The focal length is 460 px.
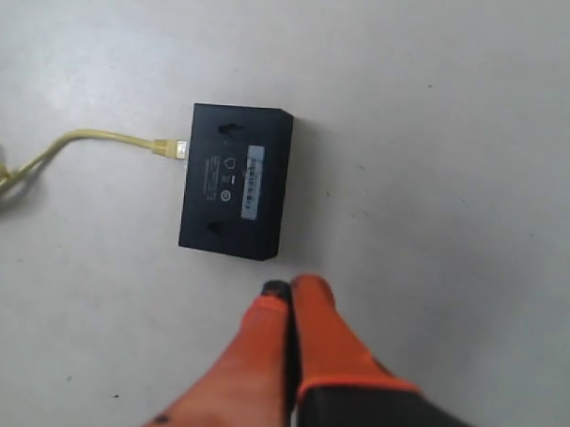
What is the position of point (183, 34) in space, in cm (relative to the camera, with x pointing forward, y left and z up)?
(29.2, 6.5, 11.5)

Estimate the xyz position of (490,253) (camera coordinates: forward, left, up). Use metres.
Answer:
(0.237, -0.104, -0.020)

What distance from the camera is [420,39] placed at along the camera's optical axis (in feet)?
0.80

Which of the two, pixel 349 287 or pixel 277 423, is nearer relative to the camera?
pixel 277 423

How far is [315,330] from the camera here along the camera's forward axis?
3.49 inches

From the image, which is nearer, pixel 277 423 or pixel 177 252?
pixel 277 423

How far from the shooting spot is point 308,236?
0.27 meters

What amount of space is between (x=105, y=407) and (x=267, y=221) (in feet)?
0.59

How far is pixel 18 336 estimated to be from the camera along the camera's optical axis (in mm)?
345

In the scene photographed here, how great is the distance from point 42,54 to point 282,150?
0.20m

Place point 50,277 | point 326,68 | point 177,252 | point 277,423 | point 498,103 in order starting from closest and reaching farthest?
1. point 277,423
2. point 498,103
3. point 326,68
4. point 177,252
5. point 50,277

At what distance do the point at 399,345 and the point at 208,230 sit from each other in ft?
0.40

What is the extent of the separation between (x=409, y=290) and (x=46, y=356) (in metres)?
0.26

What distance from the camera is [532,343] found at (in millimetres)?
233

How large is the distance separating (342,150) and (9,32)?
269 mm

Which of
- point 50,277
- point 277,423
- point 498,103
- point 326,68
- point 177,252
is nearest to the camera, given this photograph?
point 277,423

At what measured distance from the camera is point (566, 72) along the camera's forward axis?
22.2 cm

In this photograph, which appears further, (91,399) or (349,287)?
(91,399)

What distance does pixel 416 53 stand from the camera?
245 mm

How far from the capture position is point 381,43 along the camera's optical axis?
0.25 m

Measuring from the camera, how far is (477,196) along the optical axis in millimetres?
238

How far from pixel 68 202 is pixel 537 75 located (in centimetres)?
30.0

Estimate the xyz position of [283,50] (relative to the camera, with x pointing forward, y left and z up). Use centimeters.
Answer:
(27.0, 0.1, 9.7)
